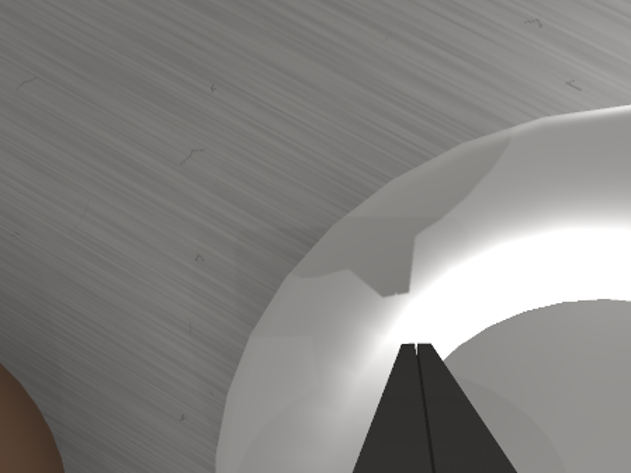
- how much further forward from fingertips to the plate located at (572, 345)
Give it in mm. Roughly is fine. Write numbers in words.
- eight millimetres
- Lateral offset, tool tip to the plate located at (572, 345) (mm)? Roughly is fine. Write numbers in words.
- right: thirty-nine millimetres
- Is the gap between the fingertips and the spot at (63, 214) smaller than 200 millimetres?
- yes
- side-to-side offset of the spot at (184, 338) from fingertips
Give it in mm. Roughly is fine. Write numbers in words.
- left: sixty-four millimetres
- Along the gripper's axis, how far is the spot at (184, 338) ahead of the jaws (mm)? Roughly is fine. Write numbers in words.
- thirty-three millimetres
